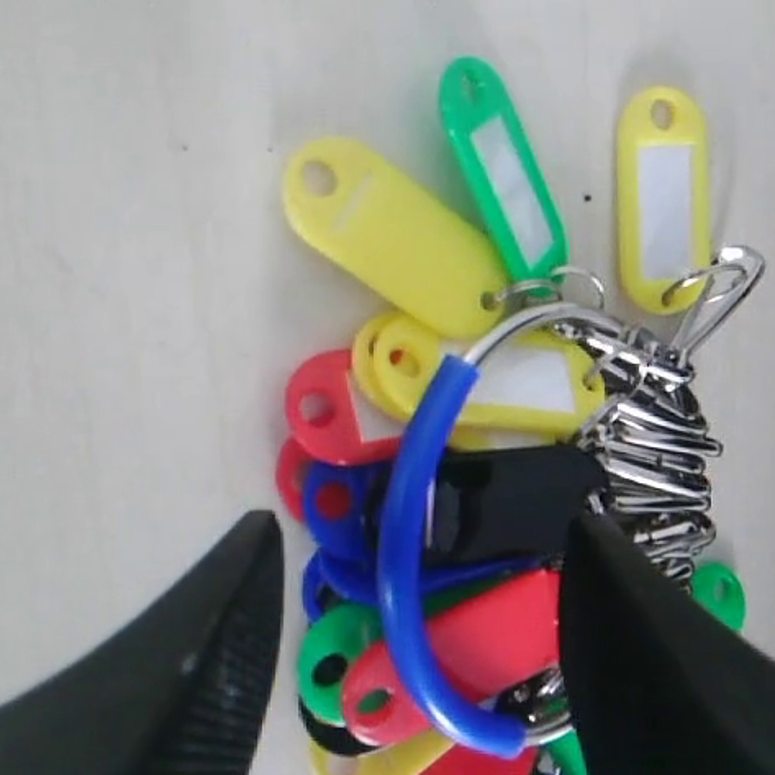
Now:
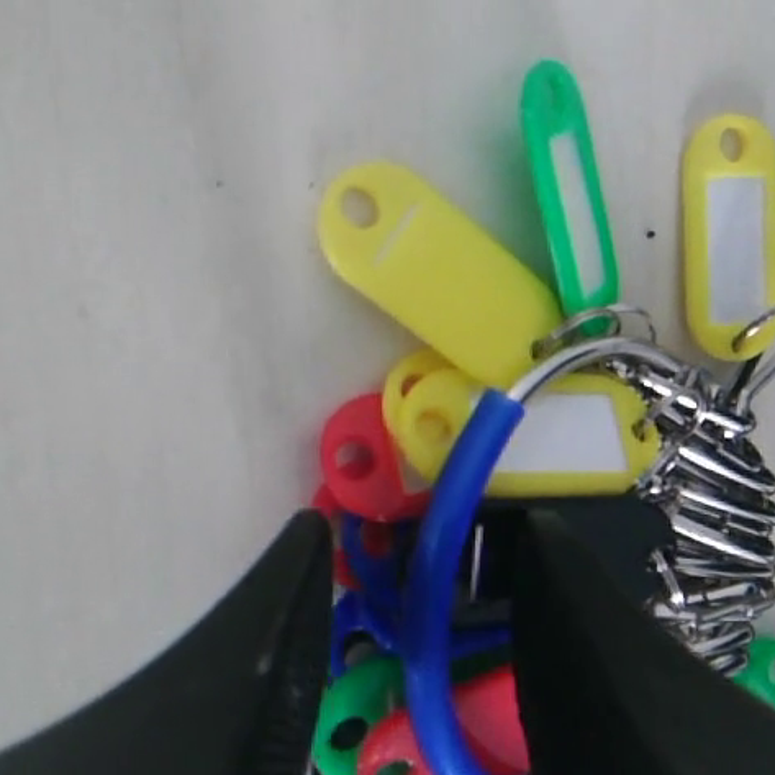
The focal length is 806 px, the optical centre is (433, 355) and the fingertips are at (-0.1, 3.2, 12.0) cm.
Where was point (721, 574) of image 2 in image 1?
[658, 510]
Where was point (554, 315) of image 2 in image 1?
[501, 274]
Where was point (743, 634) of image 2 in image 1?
[684, 569]
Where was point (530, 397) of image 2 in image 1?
[484, 359]
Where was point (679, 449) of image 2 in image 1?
[618, 404]
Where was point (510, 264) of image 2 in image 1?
[460, 229]
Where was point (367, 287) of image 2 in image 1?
[331, 250]
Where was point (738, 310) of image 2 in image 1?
[668, 268]
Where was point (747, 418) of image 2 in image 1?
[687, 370]
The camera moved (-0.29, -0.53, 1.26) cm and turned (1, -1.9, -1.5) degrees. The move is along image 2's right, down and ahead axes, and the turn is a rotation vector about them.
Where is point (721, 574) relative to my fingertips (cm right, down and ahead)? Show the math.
Same point in image 1: (658, 510)
Lens distortion: small
Corrected for the turn = (658, 510) rotated by (-1, 1.9, 1.5) degrees = (684, 533)
Parallax in y = 533 - 574 = -41 px
Pixels from centre = 533 - 355 = 178 px
Depth = (focal length * move down - pixels from centre * move ahead) / parallax = (806 * (-0.53) - 178 * 1.26) / (-41) = (-427.18 - 224.28) / (-41) = -651.46 / (-41) = 15.9 cm
Right of the camera = (x - centre x) * depth / focal length = (721 - 433) * 15.9 / 806 = 5.7 cm
Down from the camera = (y - centre y) * depth / focal length = (574 - 355) * 15.9 / 806 = 4.3 cm
From the fingertips = (right, down, depth) - fingertips = (5.7, 4.3, 15.9) - (-0.1, 3.2, 12.0) = (5.8, 1.1, 3.9) cm
If I closed now, would that point be between the fingertips? no
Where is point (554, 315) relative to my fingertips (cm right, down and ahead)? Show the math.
Same point in image 1: (501, 274)
Lens distortion: small
Corrected for the turn = (501, 274) rotated by (-1, 1.9, 1.5) degrees = (530, 290)
Parallax in y = 290 - 315 = -25 px
Pixels from centre = 290 - 355 = -65 px
Depth = (focal length * move down - pixels from centre * move ahead) / parallax = (806 * (-0.53) - (-65) * 1.26) / (-25) = (-427.18 - (-81.9)) / (-25) = -345.28 / (-25) = 13.8 cm
Right of the camera = (x - centre x) * depth / focal length = (554 - 433) * 13.8 / 806 = 2.1 cm
Down from the camera = (y - centre y) * depth / focal length = (315 - 355) * 13.8 / 806 = -0.7 cm
From the fingertips = (right, down, depth) - fingertips = (2.1, -0.7, 13.8) - (-0.1, 3.2, 12.0) = (2.2, -3.9, 1.8) cm
If I closed now, would that point be between the fingertips? no
